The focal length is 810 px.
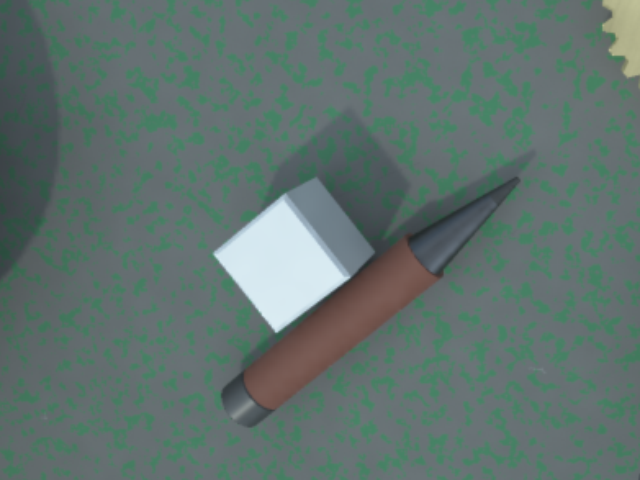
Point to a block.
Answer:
[295, 253]

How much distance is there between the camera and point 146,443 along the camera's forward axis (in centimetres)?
32.2

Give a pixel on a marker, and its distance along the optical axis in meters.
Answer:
(356, 312), 0.261 meters

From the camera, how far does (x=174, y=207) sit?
0.293m

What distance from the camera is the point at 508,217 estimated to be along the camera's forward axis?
256 mm

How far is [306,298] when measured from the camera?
0.819ft

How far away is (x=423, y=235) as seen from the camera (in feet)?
0.829

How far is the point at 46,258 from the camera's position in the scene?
12.41 inches

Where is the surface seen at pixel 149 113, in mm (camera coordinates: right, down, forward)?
(-58, -44, 287)

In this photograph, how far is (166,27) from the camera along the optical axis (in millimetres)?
277

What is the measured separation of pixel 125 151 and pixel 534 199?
5.66 inches

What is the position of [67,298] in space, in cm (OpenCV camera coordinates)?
(-9.5, 2.2, 31.7)

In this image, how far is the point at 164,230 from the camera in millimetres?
296
